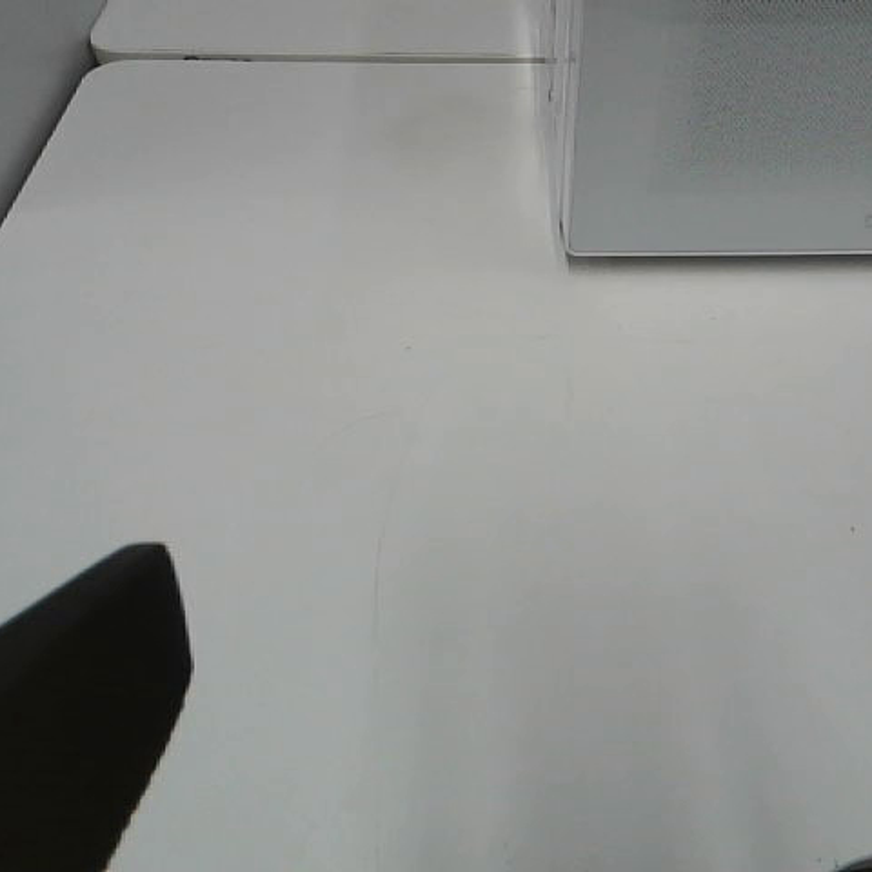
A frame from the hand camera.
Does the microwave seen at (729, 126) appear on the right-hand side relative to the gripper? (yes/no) yes
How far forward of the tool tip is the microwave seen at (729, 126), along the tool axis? About 15 inches.
